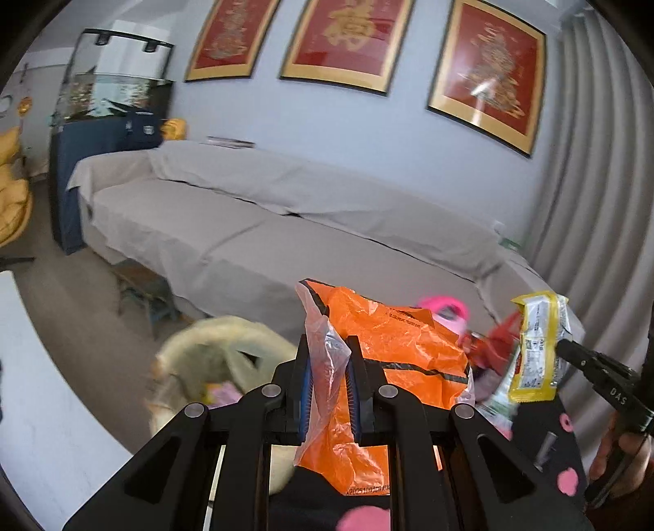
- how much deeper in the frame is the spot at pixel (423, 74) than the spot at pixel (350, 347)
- 90 cm
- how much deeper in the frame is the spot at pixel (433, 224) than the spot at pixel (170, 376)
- 86 cm
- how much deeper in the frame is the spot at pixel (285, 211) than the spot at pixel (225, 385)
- 93 cm
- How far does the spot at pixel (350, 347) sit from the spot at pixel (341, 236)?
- 106 cm
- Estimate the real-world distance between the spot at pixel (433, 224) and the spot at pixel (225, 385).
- 111 cm
